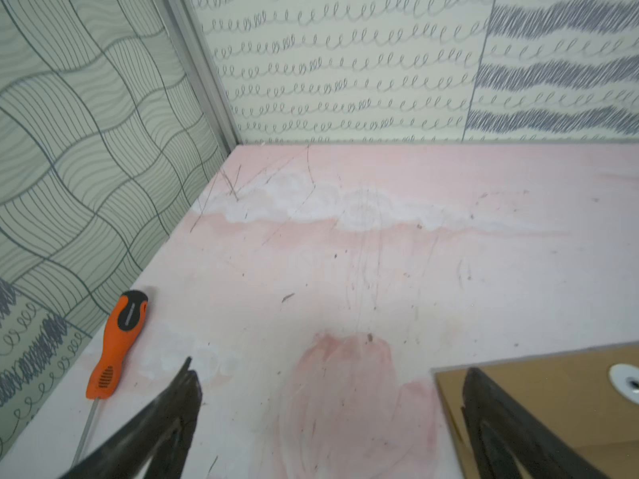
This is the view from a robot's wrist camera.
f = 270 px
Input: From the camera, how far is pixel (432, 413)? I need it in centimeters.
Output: 17.8
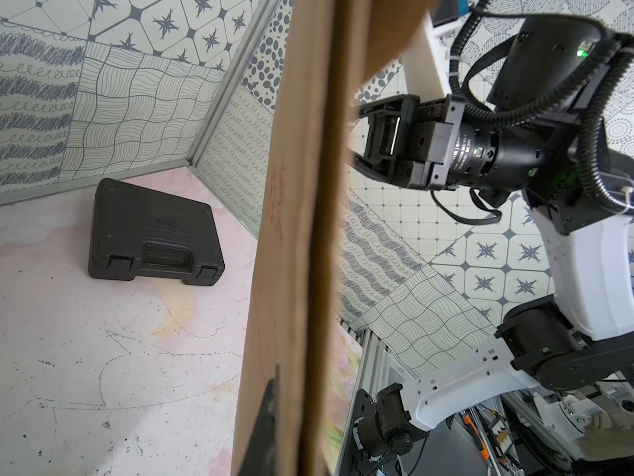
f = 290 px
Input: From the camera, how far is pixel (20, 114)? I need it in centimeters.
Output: 38.2
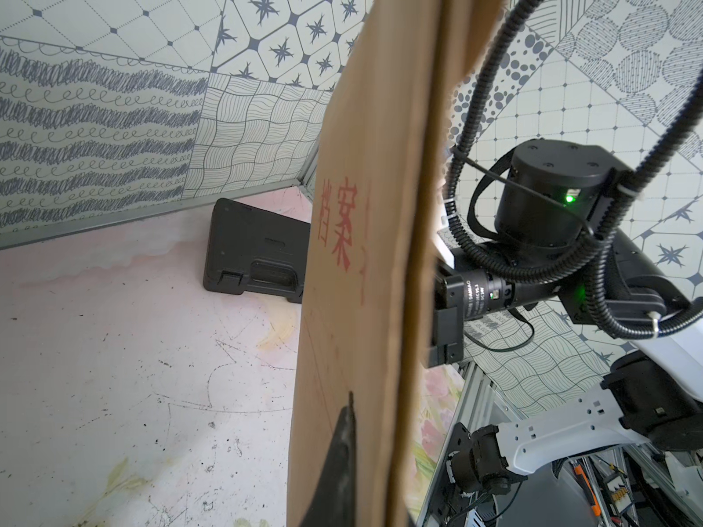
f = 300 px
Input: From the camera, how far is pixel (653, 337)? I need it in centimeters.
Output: 23.0
